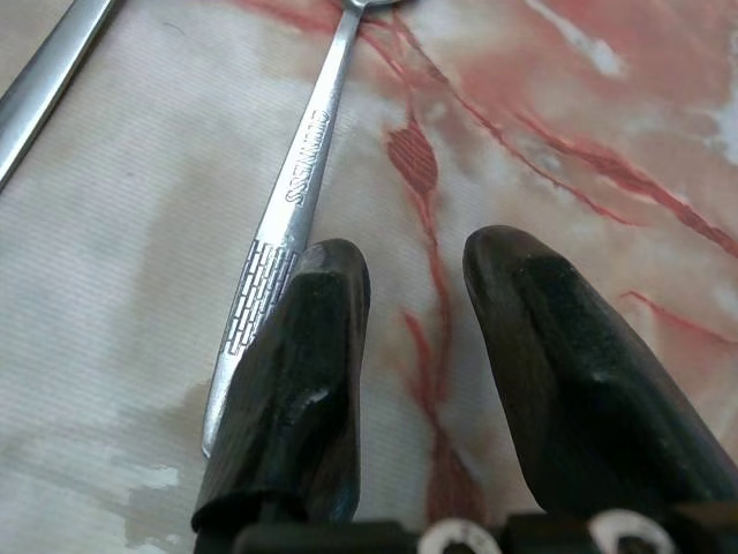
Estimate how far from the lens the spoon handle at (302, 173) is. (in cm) 11.6
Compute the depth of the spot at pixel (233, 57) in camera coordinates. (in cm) 12.4
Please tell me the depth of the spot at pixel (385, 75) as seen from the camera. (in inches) 5.3
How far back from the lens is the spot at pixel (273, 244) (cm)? 10.8
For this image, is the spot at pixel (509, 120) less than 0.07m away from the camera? No.
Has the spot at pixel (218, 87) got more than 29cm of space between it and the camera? No.
